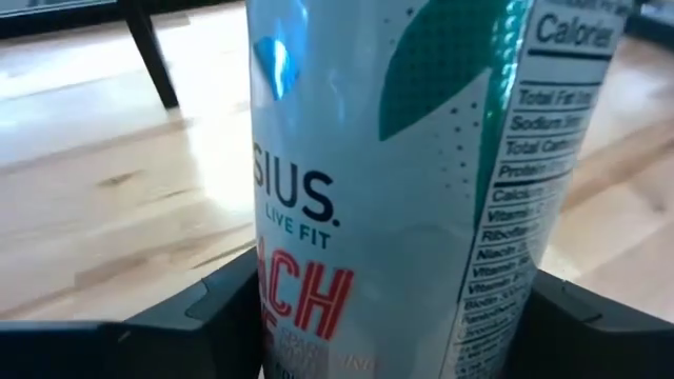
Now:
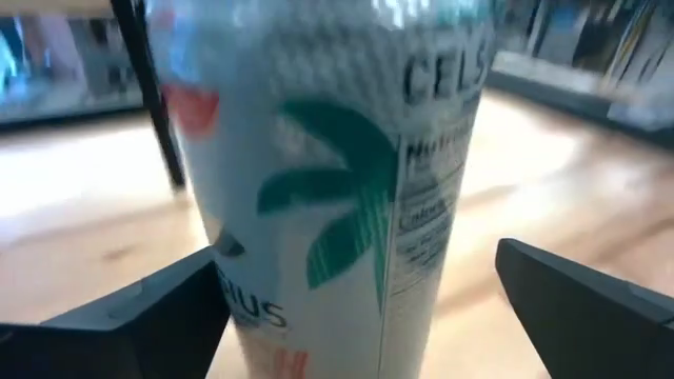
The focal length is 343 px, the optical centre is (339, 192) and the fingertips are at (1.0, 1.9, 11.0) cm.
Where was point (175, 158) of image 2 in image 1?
[164, 72]
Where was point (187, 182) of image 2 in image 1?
[181, 99]
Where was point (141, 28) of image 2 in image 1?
out of view
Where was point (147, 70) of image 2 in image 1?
out of view
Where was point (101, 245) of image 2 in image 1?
[98, 171]
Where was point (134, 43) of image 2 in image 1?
out of view
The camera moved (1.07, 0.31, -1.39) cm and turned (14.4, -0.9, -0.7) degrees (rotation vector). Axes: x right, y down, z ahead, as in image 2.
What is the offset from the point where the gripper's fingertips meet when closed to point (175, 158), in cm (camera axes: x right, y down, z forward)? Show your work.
In image 1: (164, 72)
Lens distortion: small
Corrected for the turn = (164, 72) rotated by (-14.4, 0.9, 0.7) degrees = (181, 161)
Disparity in x = 181 − 175 = 6 px, too small to triangulate
Depth ≈ 27.5 cm
Right of the camera ≈ -13.3 cm
Down from the camera ≈ -2.8 cm
From the fingertips = (right, down, depth) − fingertips = (-13.3, -2.8, 27.5) − (1.0, 1.9, 11.0) = (-14.3, -4.7, 16.5) cm
Is that point where the fingertips would close? no
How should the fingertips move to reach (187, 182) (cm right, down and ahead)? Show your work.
In image 1: (181, 99)
Lens distortion: small
Corrected for the turn = (181, 99) rotated by (-14.4, 0.9, 0.7) degrees = (194, 186)
Disparity in x = 194 − 187 = 7 px, too small to triangulate
Depth ≈ 30.4 cm
Right of the camera = (x − centre x) × depth / focal length = (187 − 339) × 30.4 / 343 = -13.5 cm
Down from the camera = (y − centre y) × depth / focal length = (182 − 192) × 30.4 / 343 = -0.9 cm
From the fingertips = (right, down, depth) − fingertips = (-13.5, -0.9, 30.4) − (1.0, 1.9, 11.0) = (-14.5, -2.8, 19.4) cm
Is that point where the fingertips would close? no
